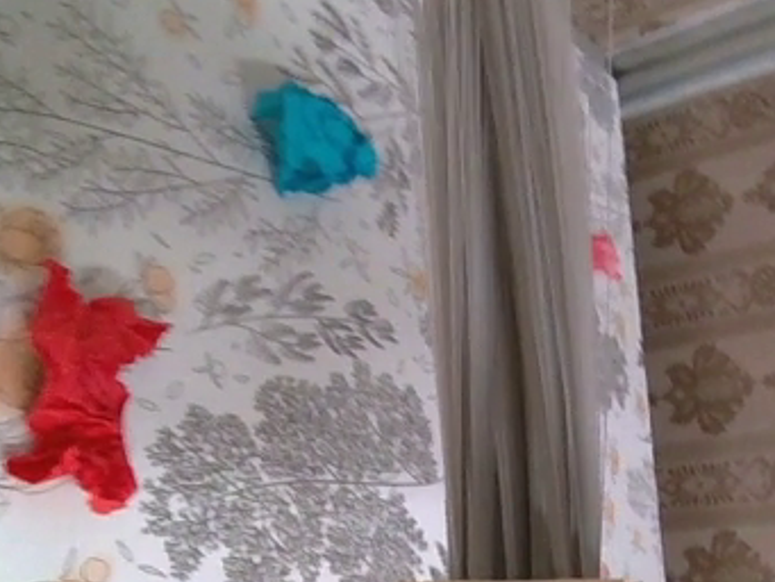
If the red scrap at (85, 342) should be pushed away from the blue scrap at (319, 148), do the fingers go on its right or left side in the camera image?
Answer: right
If the red scrap at (85, 342) tows the blue scrap at (319, 148) behind it, which way is the pair heading in the image, right or left?
Answer: left
